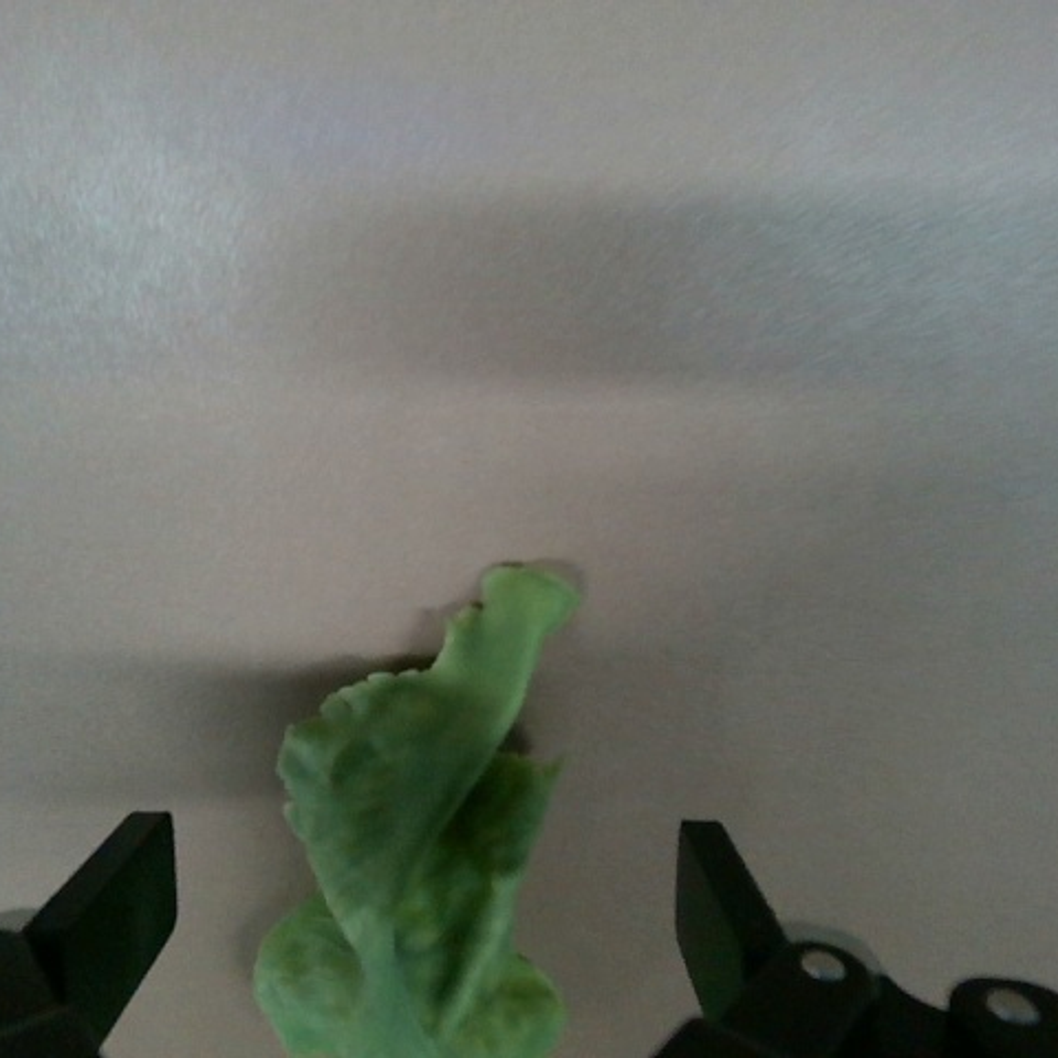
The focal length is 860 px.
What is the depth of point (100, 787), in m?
0.186
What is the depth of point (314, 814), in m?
0.162
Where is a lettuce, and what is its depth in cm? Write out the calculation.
Pixel: (417, 821)
Opposite edges: (288, 808), (541, 816)
Span in the image = sqrt((541 - 288)**2 + (816 - 808)**2) = 253 px
Real span ~ 5.0 cm
Distance from the camera = focal length * real span / span in the image = 860 * 5.0 / 253 = 17.0 cm
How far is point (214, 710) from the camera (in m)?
0.183
